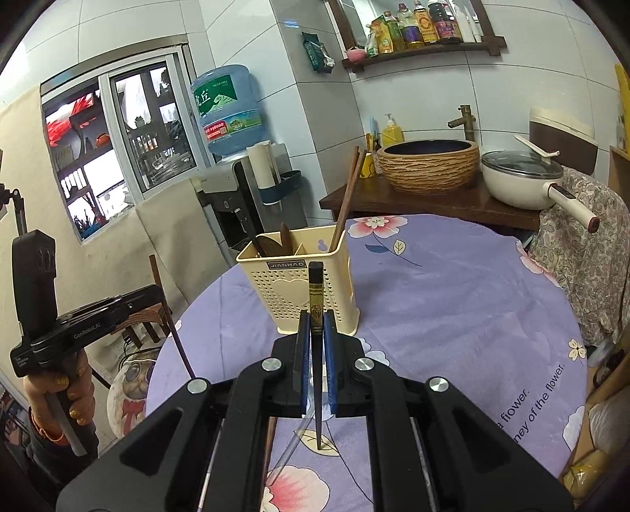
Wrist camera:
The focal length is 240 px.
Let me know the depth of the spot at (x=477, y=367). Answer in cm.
22.5 cm
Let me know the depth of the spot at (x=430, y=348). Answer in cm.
28.0 cm
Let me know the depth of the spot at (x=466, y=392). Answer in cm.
20.5 cm
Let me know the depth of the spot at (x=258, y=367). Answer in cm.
7.5 cm
